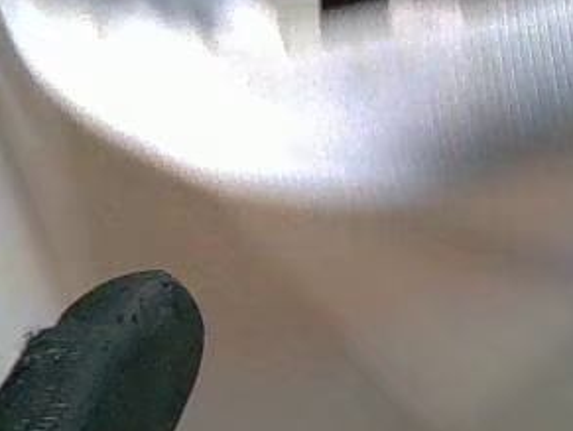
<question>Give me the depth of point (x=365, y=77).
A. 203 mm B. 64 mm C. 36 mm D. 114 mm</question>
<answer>D</answer>
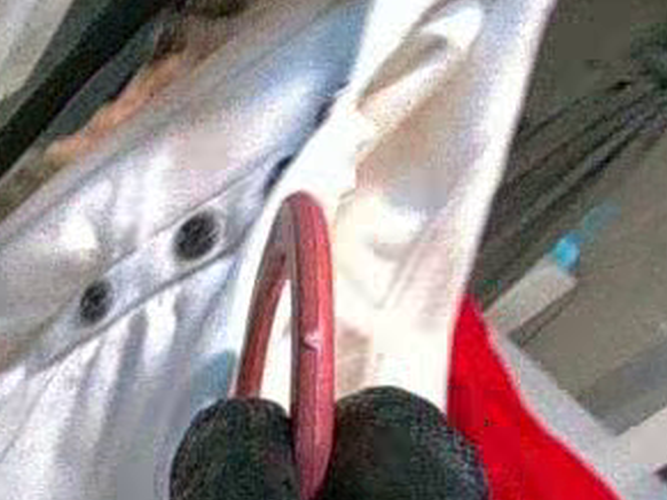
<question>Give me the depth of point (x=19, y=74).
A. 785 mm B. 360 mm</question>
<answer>A</answer>
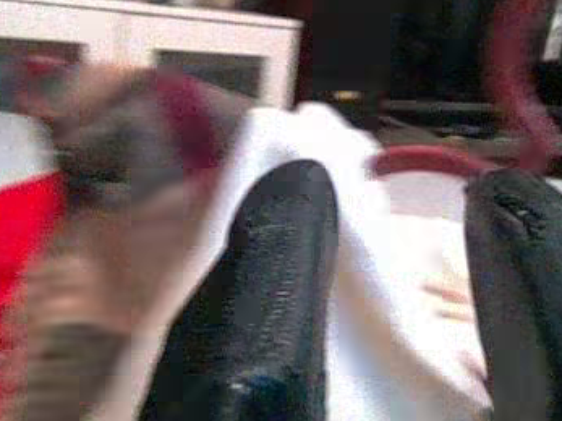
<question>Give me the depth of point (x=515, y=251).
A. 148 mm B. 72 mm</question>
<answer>B</answer>
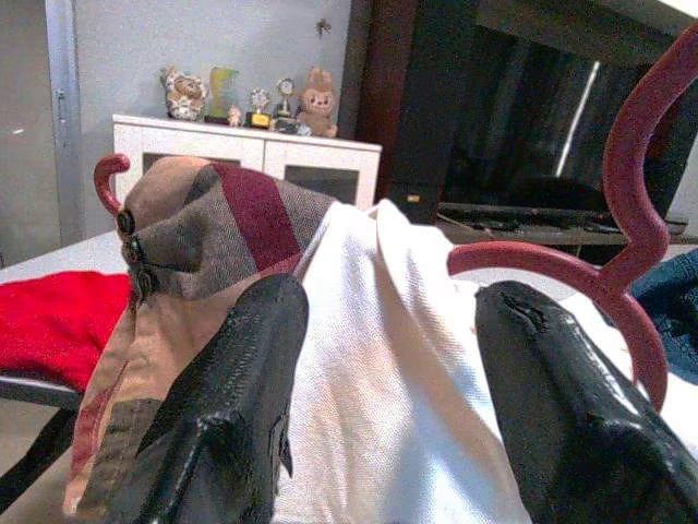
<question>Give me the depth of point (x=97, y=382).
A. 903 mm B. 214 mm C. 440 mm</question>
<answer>B</answer>
